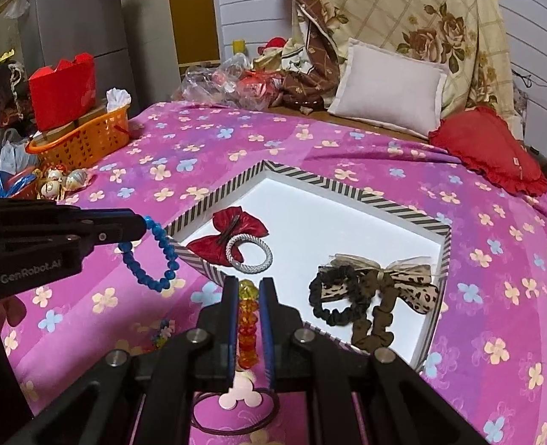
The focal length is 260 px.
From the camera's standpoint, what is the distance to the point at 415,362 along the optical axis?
0.194m

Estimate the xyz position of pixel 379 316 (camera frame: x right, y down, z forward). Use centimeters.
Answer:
(10.6, 9.1, 22.9)

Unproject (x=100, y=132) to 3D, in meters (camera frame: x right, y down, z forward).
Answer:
(-0.454, -0.241, 0.551)

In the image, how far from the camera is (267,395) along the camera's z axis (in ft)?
0.633

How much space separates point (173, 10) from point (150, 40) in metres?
0.349

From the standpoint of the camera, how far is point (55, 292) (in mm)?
261

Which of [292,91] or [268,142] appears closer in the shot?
[268,142]

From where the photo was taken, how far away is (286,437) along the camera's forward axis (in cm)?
16.3

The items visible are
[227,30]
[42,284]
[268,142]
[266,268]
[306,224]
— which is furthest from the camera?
[227,30]

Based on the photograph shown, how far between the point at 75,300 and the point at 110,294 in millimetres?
55

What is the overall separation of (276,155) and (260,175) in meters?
0.082

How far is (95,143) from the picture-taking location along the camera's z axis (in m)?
0.550

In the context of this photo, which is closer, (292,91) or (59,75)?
(59,75)

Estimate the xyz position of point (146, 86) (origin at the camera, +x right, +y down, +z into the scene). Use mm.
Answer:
(-898, -992, 1540)

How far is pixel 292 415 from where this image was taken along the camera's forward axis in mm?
179

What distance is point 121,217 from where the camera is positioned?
0.482 feet

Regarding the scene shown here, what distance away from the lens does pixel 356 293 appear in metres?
0.243

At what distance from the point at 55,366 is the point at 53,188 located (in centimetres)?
42.3

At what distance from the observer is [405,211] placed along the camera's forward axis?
338 millimetres

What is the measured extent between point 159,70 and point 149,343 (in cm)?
177.5

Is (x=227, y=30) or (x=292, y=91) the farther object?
(x=227, y=30)

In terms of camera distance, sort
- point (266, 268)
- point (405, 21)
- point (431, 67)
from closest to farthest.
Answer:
point (266, 268) < point (405, 21) < point (431, 67)

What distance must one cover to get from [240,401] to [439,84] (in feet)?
3.555
